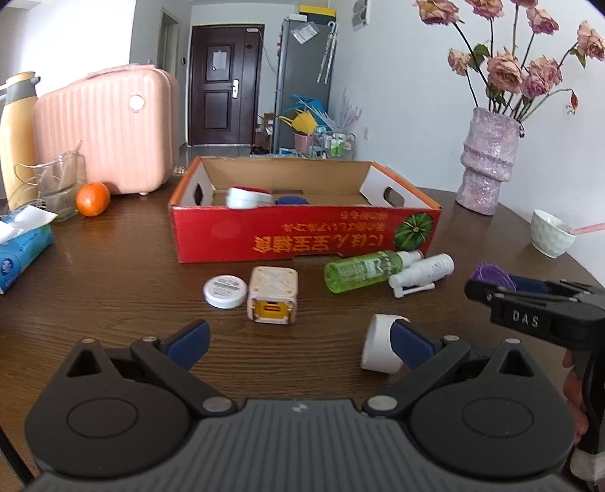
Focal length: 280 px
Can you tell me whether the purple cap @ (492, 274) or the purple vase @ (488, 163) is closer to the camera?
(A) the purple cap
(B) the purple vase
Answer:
(A) the purple cap
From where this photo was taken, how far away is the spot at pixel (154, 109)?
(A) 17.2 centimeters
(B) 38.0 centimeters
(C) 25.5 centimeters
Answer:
(B) 38.0 centimeters
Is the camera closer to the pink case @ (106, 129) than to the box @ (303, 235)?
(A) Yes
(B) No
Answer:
(B) No
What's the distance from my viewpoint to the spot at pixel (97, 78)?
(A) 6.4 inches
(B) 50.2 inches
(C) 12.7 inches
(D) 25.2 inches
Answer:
(C) 12.7 inches
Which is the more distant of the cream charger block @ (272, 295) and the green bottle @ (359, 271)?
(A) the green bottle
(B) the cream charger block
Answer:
(A) the green bottle
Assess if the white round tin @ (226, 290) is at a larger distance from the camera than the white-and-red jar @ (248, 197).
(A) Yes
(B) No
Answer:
(A) Yes
